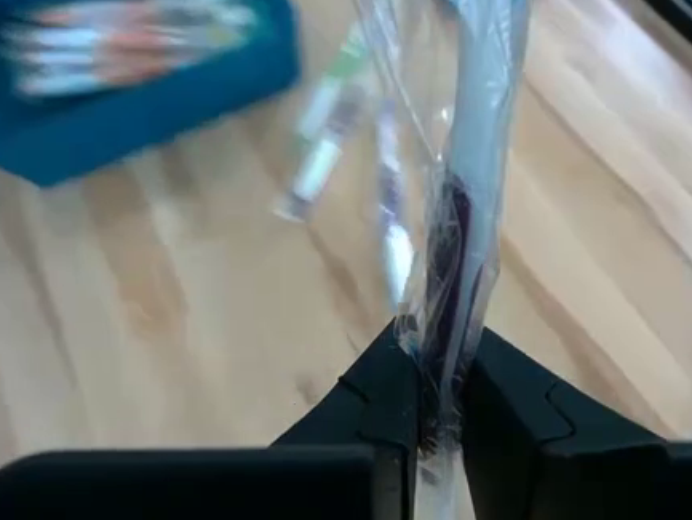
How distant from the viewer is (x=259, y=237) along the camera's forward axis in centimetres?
39.1

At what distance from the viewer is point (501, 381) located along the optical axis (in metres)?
0.07

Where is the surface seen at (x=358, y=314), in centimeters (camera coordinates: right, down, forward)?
(1.0, 3.7, 35.8)

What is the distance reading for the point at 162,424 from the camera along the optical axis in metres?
0.35

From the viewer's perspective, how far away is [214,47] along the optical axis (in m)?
0.42

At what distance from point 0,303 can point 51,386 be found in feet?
0.27

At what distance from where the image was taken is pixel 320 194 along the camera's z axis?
1.302 ft

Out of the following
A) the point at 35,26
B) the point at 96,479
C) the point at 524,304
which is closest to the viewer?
the point at 96,479

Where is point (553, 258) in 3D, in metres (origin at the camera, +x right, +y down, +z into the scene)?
(0.145, -0.001, 0.351)

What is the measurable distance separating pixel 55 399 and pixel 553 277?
346mm

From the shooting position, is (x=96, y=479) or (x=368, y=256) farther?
(x=368, y=256)

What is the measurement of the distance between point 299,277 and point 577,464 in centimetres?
33.1

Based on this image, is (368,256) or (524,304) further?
(368,256)

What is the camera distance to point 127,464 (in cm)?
3.7

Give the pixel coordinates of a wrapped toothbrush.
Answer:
(473, 162)

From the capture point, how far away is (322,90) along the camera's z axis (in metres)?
0.43

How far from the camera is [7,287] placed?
0.41 m

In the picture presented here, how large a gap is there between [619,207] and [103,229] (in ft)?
1.26
